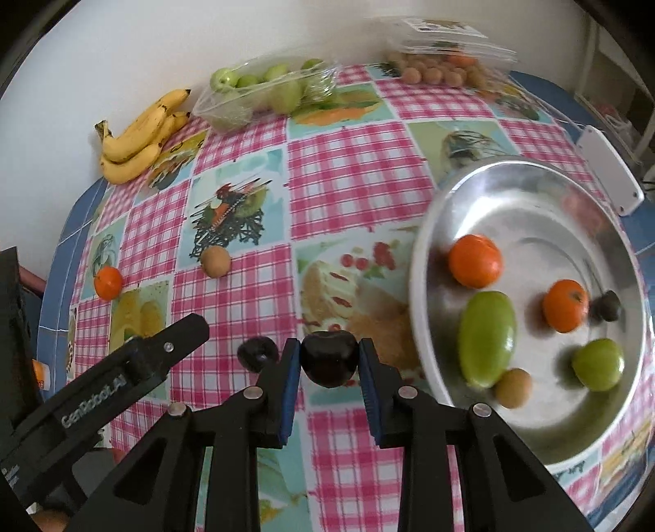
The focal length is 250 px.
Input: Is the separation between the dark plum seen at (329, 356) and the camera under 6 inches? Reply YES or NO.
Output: YES
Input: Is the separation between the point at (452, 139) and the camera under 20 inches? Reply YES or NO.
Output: YES
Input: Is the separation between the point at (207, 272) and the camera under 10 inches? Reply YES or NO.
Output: YES
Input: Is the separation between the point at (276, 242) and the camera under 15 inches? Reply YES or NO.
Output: YES
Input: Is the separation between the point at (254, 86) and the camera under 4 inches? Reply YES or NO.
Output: NO
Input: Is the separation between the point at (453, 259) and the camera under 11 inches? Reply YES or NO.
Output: YES
